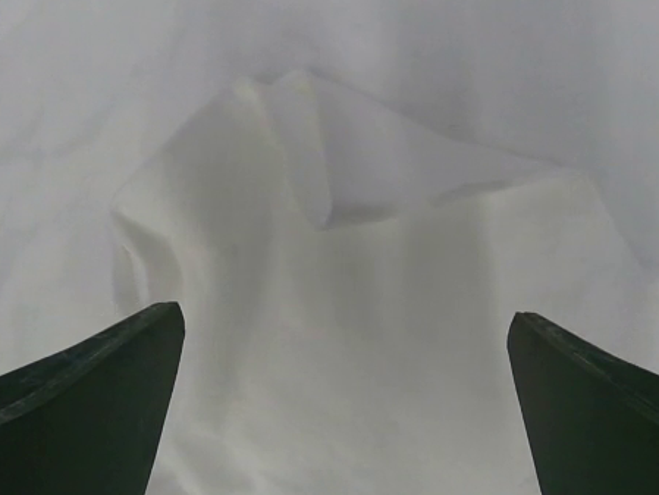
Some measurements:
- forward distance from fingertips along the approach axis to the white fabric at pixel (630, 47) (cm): 8.7
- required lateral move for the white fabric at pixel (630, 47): right
